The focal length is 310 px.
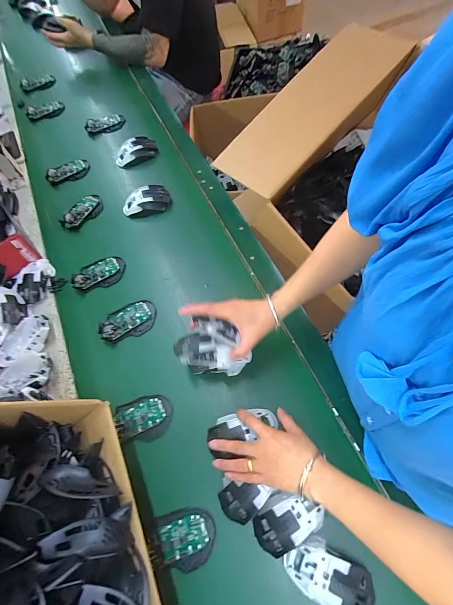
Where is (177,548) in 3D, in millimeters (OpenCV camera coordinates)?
(-70, 353, 451)

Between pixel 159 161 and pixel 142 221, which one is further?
pixel 159 161

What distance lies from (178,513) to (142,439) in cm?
12.5

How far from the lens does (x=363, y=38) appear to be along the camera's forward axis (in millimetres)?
806

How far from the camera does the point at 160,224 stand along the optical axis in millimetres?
752

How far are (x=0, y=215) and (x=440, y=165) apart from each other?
0.824 m

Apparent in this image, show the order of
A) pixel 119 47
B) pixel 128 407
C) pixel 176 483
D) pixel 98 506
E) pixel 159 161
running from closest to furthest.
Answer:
pixel 98 506 → pixel 176 483 → pixel 128 407 → pixel 159 161 → pixel 119 47

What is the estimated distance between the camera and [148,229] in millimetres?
742

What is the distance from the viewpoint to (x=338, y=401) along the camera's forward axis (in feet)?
1.755

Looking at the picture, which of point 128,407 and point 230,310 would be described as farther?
point 128,407

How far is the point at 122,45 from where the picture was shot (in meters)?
1.048

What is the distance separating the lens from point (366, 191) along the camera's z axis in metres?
0.275

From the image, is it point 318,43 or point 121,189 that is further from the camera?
point 318,43

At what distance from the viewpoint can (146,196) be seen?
0.747 meters

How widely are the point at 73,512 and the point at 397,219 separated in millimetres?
453

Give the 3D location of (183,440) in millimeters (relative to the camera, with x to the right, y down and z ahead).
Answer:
(-74, 237, 539)

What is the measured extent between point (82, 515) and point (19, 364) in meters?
0.342

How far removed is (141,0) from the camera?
1189 mm

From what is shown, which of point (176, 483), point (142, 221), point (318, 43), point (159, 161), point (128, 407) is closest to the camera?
point (176, 483)

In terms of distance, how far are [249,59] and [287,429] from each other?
1651 millimetres

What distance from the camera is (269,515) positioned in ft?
1.486

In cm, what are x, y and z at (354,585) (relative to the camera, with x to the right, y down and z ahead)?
(16.7, 37.1, 41.1)

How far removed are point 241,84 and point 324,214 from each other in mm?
923
